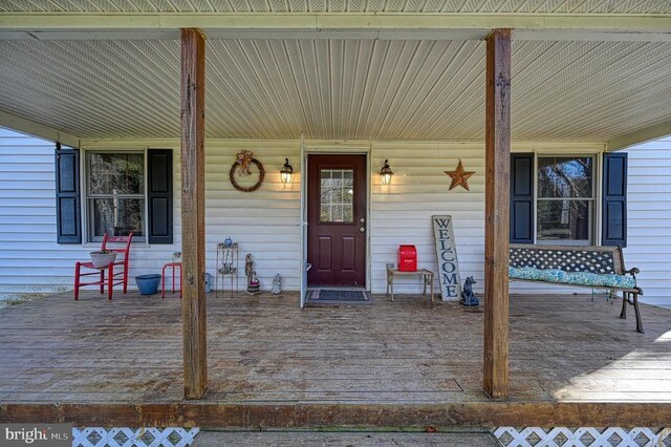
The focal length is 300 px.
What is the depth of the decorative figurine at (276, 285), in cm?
466.8
